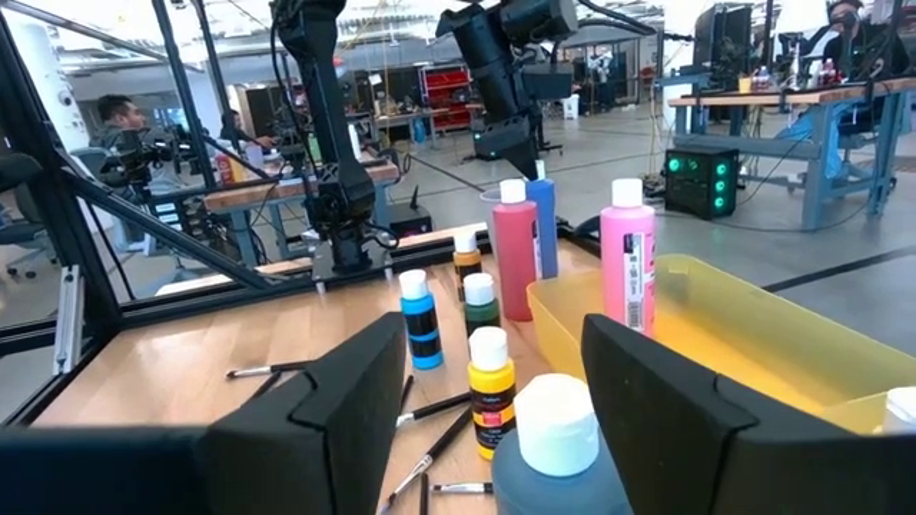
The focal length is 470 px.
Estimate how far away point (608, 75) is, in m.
5.317
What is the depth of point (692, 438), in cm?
6.6
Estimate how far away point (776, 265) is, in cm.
250.6
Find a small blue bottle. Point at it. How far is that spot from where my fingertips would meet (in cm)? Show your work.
Where the fingertips would meet: pixel (501, 333), depth ≈ 10.9 cm
Small blue bottle: pixel (418, 302), depth ≈ 45.7 cm
Ahead = object depth − fingertip depth = 45.7 − 10.9 = 34.8 cm
Right of the fingertips ≈ -4.7 cm
Down from the fingertips ≈ 2.9 cm
Straight-line distance = √(ahead² + right² + down²) = √(34.8² + (-4.7)² + 2.9²) = 35.2 cm
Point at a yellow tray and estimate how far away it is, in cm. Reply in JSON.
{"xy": [812, 364], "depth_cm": 36.4}
